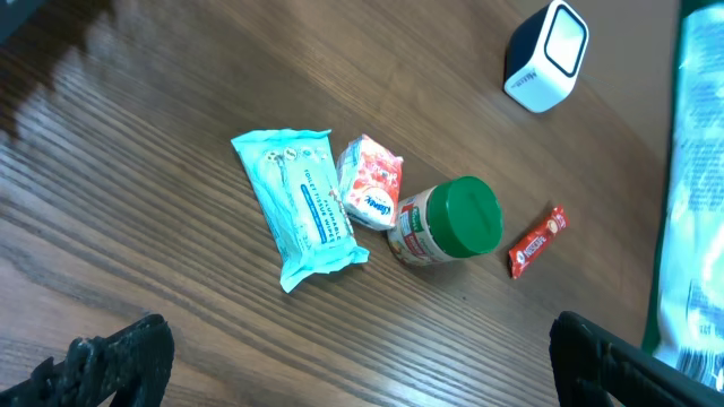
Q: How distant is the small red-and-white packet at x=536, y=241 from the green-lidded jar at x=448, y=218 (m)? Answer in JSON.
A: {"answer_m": 0.228}
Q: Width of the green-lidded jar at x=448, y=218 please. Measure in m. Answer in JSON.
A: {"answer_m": 0.061}
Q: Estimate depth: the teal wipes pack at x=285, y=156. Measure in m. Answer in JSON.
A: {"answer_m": 0.284}
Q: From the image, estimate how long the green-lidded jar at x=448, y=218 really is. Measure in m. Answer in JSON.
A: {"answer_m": 0.100}
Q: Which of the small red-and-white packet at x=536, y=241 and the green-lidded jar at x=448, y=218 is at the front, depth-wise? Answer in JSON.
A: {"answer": "green-lidded jar"}
